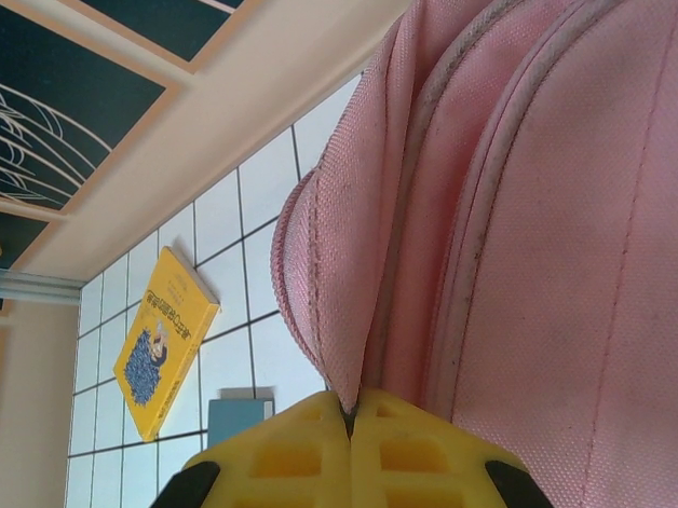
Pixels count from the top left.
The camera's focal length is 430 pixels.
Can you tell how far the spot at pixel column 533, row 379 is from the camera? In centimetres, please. Around 10 cm.
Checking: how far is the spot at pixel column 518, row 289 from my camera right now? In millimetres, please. Approximately 109 mm.
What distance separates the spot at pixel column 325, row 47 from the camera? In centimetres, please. I'd say 41 cm.
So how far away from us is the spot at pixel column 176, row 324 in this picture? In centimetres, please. The spot at pixel column 176, row 324 sits about 53 cm away.
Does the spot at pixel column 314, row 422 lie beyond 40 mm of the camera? Yes.
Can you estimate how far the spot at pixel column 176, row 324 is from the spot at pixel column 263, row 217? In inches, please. Roughly 7 in in a straight line.
